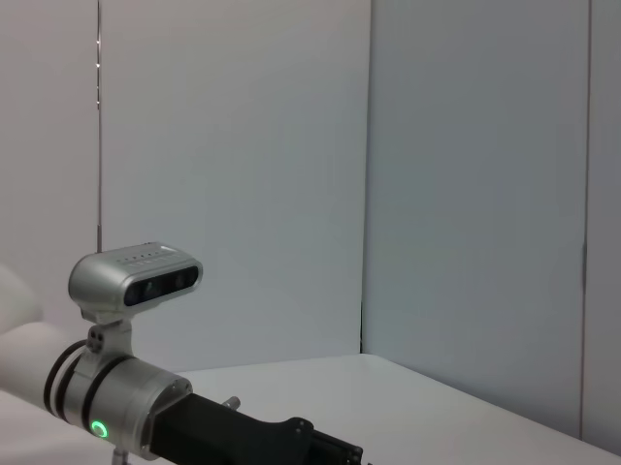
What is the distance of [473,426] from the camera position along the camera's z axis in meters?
0.631

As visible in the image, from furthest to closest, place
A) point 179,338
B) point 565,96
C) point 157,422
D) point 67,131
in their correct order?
point 179,338, point 67,131, point 565,96, point 157,422

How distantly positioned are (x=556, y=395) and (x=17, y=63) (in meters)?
0.734

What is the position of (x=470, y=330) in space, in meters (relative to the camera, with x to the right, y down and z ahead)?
(0.199, 0.126, 0.768)

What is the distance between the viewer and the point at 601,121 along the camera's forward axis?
0.608 metres

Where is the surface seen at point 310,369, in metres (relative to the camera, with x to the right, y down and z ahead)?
(-0.010, 0.196, 0.849)

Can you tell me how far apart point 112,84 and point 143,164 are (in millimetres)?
107

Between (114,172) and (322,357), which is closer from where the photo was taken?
(114,172)

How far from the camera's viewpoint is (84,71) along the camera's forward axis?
0.743m

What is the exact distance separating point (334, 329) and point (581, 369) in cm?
39.7

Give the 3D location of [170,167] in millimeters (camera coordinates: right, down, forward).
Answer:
(-200, -91, 802)

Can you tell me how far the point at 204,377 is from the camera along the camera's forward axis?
2.637 feet

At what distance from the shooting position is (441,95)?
803 mm

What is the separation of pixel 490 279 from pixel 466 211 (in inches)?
3.72

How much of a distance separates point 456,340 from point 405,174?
0.826 ft

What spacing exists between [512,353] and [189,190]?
47.2 centimetres

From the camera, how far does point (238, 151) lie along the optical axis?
0.845 meters

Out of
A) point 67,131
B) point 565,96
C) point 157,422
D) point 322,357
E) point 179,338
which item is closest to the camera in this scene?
point 157,422

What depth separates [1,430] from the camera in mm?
594

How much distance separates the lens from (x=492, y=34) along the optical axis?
728mm

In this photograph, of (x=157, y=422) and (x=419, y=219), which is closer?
(x=157, y=422)

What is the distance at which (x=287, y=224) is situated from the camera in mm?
889

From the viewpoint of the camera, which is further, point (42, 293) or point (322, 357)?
point (322, 357)
